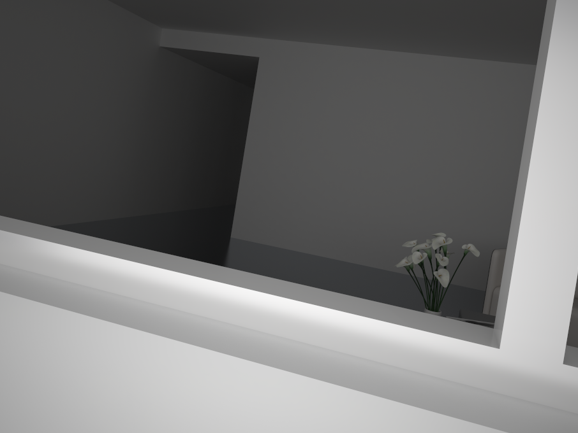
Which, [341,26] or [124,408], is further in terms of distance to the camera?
[341,26]

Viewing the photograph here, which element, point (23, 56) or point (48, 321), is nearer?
point (48, 321)

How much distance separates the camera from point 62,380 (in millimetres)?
1382

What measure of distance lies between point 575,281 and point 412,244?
2900 mm

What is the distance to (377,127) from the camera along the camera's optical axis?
6430 mm

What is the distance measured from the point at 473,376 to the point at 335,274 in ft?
16.5

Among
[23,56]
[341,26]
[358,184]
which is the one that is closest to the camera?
[23,56]

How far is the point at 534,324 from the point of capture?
0.79 m

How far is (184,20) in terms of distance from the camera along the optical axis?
6.41 meters

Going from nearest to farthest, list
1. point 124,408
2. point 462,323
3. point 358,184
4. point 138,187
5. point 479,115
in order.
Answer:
point 462,323 < point 124,408 < point 479,115 < point 358,184 < point 138,187

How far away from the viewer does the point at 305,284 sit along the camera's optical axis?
517 cm

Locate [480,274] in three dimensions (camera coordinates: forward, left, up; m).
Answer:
(6.24, -2.09, -0.63)

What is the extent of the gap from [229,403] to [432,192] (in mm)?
5382

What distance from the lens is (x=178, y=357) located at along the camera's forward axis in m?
1.29

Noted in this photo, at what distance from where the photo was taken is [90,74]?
5.95 meters

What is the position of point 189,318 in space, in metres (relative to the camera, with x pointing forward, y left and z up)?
(0.90, 0.16, -0.16)

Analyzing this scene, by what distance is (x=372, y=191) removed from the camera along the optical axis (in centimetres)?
650

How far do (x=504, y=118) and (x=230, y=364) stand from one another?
18.3ft

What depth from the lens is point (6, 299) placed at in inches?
55.8

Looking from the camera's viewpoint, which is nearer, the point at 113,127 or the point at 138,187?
the point at 113,127

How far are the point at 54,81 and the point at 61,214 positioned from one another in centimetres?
144

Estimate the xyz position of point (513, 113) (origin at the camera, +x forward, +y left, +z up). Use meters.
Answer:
(6.02, -2.43, 1.12)

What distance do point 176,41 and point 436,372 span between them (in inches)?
272
